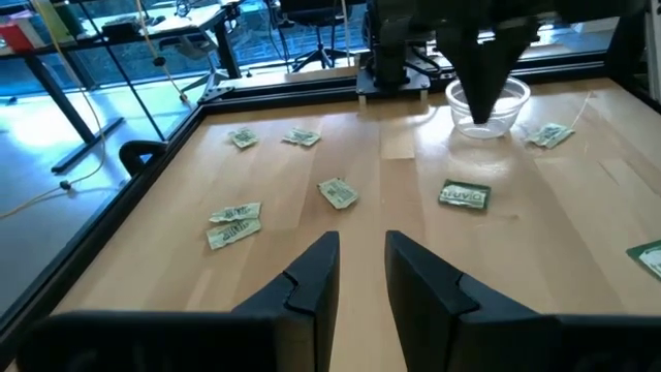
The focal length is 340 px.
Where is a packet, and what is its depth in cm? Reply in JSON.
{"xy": [466, 194], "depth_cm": 38.4}
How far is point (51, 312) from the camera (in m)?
0.338
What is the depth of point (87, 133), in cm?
244.5
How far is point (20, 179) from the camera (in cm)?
221.8
